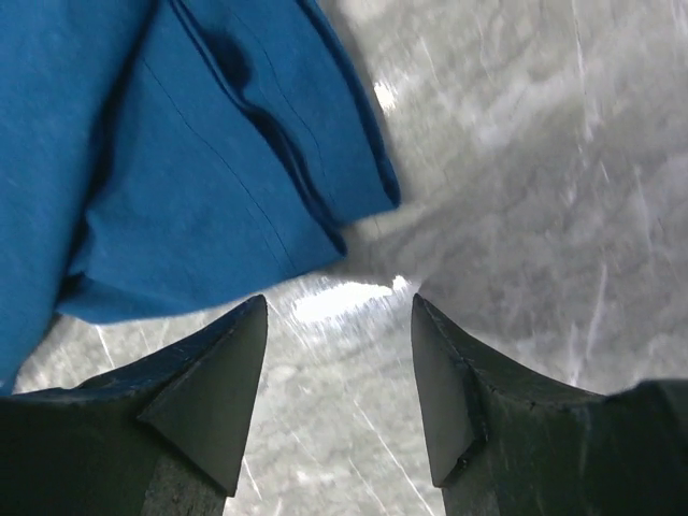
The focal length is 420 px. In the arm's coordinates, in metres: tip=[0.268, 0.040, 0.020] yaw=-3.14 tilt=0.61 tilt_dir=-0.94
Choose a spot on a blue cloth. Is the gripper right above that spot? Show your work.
Blue cloth: at (191, 149)
Spot straight below the gripper: (350, 293)
Error right in the picture ~ -0.062 m
Error up in the picture ~ 0.050 m
Picture right, in the arm's axes = (cos(yaw), sin(yaw)) = (cos(-3.14), sin(-3.14)) = (-1.000, -0.002)
Picture up, in the arm's axes = (-sin(yaw), cos(yaw)) = (0.002, -1.000)
Move = error right * picture right + error up * picture up = -0.062 * (-1.000, -0.002) + 0.050 * (0.002, -1.000) = (0.062, -0.050) m
Target = tip + move = (0.268, 0.040) + (0.062, -0.050) = (0.330, -0.010) m
Distance to move = sqrt(0.062**2 + (-0.050)**2) = 0.080 m
Lined up (within 0.02 m)? 0.080 >= 0.02, so no
